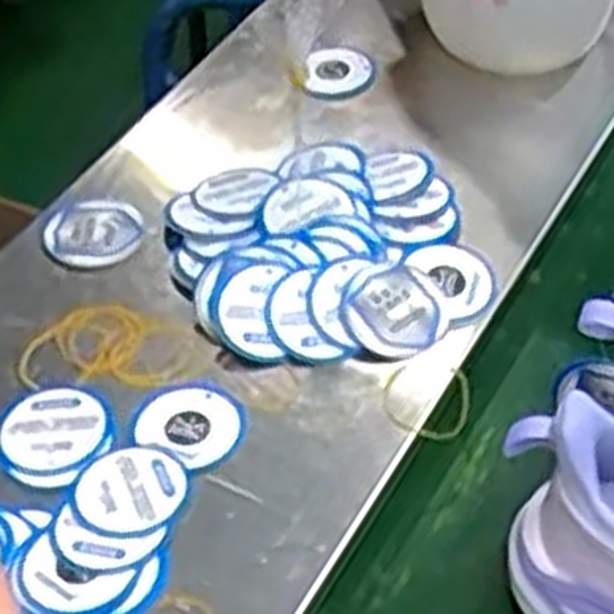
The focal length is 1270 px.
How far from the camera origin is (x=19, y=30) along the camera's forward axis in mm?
2077

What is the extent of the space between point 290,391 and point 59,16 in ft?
5.225

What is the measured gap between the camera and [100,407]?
57.2 centimetres

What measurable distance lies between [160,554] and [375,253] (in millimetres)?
188

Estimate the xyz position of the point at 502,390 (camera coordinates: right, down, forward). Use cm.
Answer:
(9.4, 4.0, 60.4)

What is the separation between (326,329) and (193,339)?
0.202 ft

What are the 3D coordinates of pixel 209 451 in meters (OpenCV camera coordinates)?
(-0.042, 0.063, 0.553)

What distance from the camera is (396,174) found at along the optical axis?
66.1 cm

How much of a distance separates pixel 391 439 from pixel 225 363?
8.6 cm

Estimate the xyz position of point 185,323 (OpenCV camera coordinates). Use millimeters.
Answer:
(-56, 8, 601)

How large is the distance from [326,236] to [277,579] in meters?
0.182

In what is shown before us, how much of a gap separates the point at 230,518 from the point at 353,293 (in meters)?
0.127

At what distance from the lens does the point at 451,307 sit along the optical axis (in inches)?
23.70

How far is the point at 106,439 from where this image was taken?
0.562m

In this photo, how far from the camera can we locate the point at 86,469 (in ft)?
1.797

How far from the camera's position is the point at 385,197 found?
651 mm

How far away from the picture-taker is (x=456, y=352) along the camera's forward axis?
0.592 meters

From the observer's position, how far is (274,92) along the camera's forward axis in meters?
0.720
